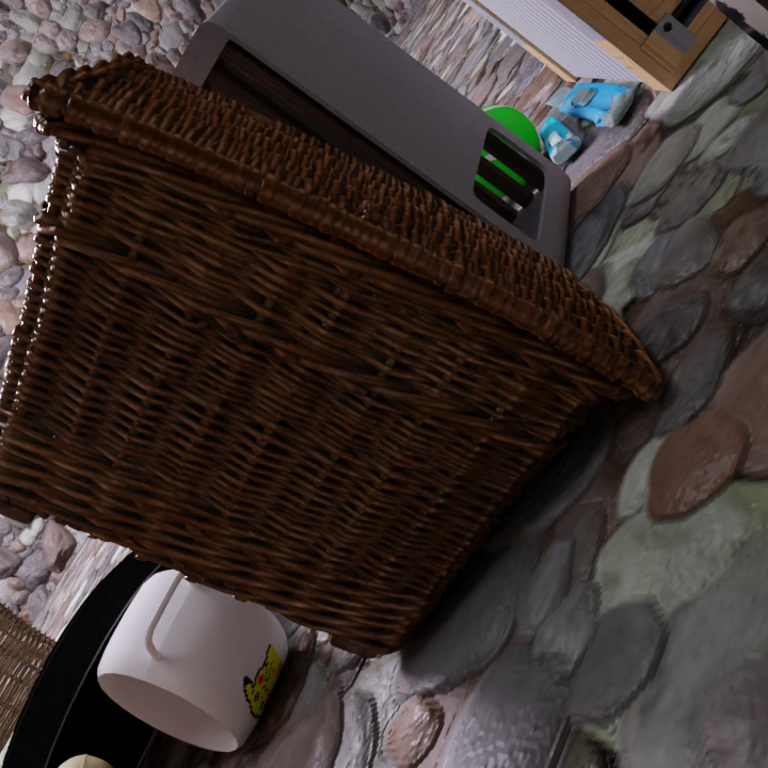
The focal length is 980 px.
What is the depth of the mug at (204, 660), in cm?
54.4
